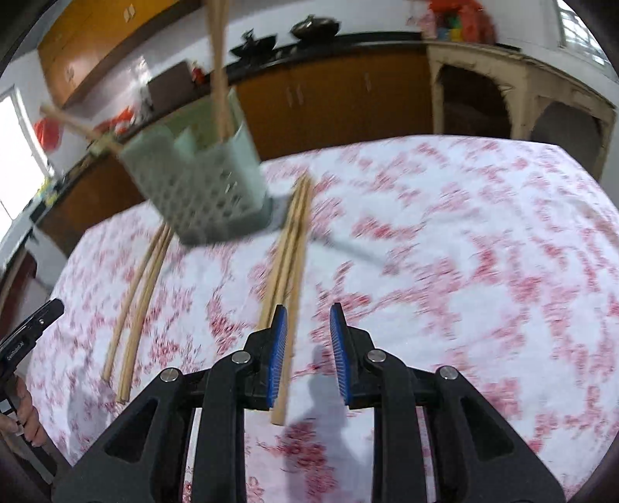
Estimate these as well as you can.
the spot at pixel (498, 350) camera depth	11.6 cm
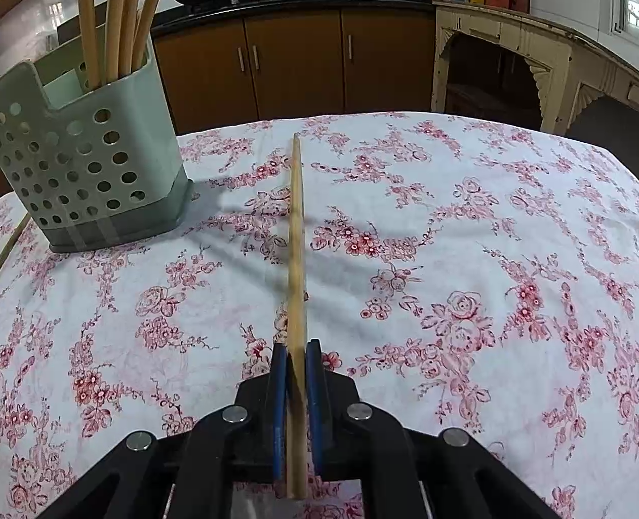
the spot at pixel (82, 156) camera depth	13.3 cm
